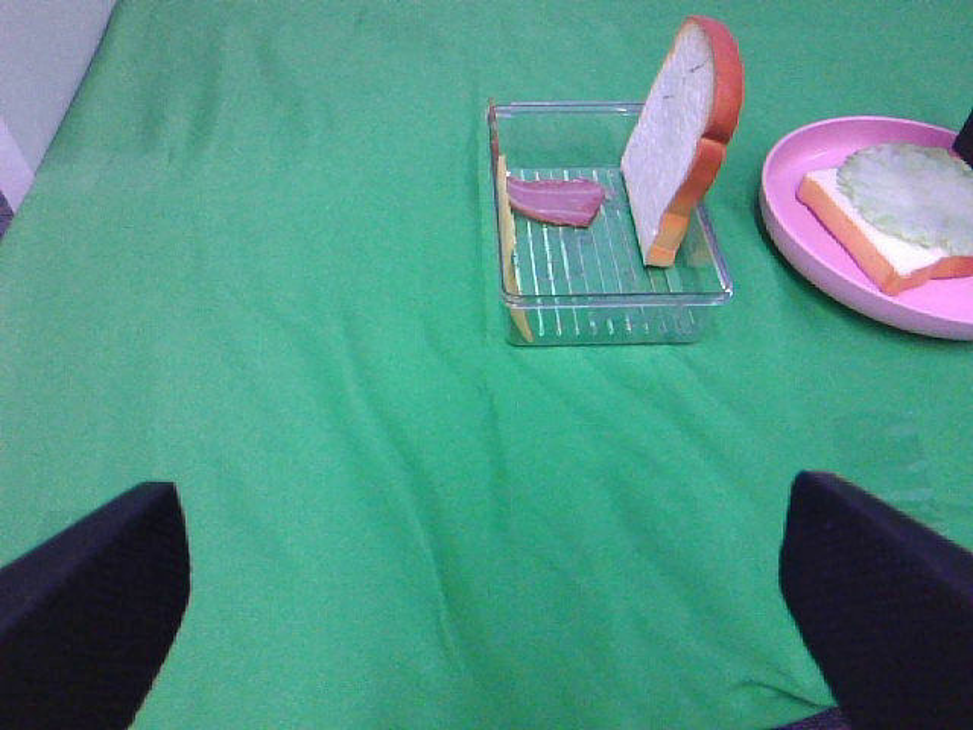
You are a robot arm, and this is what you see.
To be in line with the tray at <589, 300>, the fingertips should slide 6.4 cm right.
Along the gripper's pointing direction, the tray at <589, 300> lies ahead of the fingertips by 30.1 cm.
